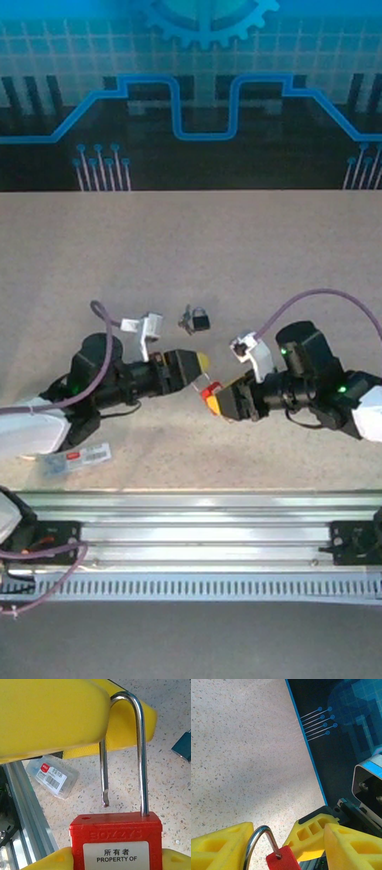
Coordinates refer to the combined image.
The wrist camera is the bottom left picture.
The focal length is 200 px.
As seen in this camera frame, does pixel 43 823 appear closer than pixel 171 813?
No

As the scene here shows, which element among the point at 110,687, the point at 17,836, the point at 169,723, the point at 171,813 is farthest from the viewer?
the point at 17,836

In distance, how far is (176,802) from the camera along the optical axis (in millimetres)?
194

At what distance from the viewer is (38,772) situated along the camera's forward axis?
1.145 ft

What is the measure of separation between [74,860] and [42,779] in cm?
26.3

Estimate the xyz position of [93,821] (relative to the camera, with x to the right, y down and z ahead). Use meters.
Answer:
(-0.001, 0.020, 0.084)

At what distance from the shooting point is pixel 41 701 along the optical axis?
0.172 ft

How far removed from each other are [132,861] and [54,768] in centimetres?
26.2

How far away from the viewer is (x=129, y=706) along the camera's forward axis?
0.337 feet

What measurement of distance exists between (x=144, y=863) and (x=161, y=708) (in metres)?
0.22

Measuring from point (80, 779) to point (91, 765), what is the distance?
27 millimetres

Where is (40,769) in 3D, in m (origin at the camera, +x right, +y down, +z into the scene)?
(-0.091, -0.007, 0.347)

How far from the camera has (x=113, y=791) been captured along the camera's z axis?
0.828 ft

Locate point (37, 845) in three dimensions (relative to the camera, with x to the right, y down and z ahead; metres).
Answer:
(-0.088, 0.108, 0.311)

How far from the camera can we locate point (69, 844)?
0.873 feet

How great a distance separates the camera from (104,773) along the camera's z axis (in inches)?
3.56

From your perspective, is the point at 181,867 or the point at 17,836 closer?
the point at 181,867

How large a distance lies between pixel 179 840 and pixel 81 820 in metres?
0.13

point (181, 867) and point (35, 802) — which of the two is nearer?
point (181, 867)

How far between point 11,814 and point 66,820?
0.455ft

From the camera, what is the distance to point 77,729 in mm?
56

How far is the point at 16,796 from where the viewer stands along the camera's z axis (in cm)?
39.7

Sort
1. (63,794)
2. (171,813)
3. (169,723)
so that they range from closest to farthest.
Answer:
(171,813)
(169,723)
(63,794)
